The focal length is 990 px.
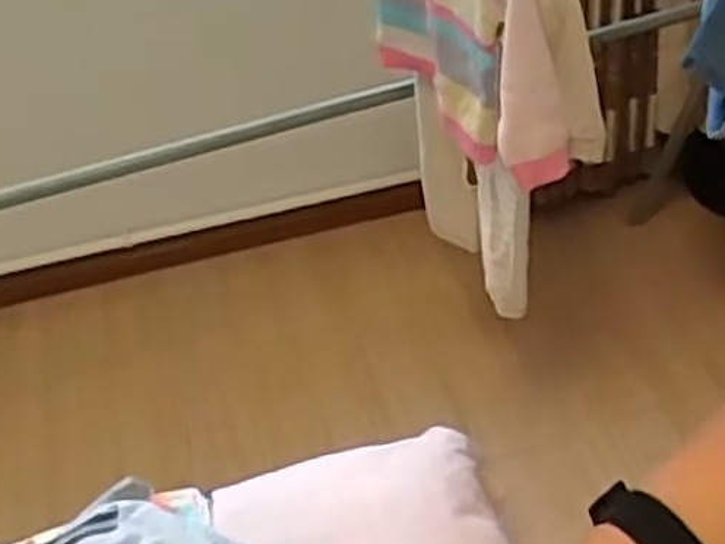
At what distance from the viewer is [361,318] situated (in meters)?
2.118

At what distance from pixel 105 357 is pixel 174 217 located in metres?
0.325

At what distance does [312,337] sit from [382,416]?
0.785ft

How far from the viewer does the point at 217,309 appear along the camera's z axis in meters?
2.173

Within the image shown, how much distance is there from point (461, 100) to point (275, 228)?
120.3 cm

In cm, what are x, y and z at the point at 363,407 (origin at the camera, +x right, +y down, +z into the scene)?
(0.5, 27.1, 200.6)

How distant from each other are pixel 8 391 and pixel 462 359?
2.863 feet

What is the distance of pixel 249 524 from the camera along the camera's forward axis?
3.686 feet

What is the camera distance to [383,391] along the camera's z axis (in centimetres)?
202.3

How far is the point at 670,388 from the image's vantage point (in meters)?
1.988

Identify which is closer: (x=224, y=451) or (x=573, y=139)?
(x=573, y=139)

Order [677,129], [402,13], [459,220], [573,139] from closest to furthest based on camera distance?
1. [573,139]
2. [402,13]
3. [459,220]
4. [677,129]

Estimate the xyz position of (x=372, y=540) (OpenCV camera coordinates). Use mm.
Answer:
(12, 288, 1075)

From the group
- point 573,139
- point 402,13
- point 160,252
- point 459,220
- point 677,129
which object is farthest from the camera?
point 160,252

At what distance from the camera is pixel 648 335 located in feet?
6.799

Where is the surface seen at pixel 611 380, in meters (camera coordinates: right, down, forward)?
(0.516, 0.225, 2.006)

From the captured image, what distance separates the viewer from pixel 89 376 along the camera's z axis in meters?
2.035

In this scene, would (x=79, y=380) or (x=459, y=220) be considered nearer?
(x=459, y=220)

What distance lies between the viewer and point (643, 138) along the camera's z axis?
2.187 meters

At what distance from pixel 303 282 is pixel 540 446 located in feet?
2.097

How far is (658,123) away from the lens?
6.677ft

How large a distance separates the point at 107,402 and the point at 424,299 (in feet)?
2.169

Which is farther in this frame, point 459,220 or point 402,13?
point 459,220
